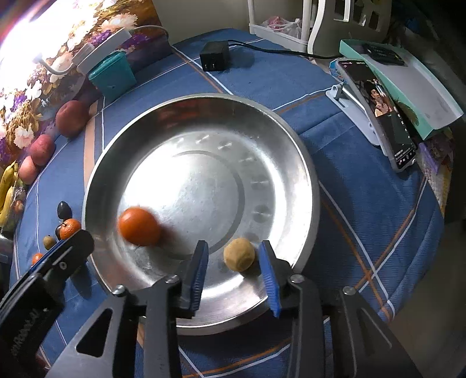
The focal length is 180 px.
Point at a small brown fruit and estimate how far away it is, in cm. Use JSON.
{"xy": [239, 254], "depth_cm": 13.1}
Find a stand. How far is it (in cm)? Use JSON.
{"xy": [356, 119], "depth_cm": 18.5}
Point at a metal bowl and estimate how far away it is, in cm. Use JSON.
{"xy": [294, 162], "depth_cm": 14.7}
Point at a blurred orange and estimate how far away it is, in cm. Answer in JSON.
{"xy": [139, 226], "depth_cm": 13.9}
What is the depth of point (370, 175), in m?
0.161
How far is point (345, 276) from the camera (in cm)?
13.1
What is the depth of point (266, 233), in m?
0.152
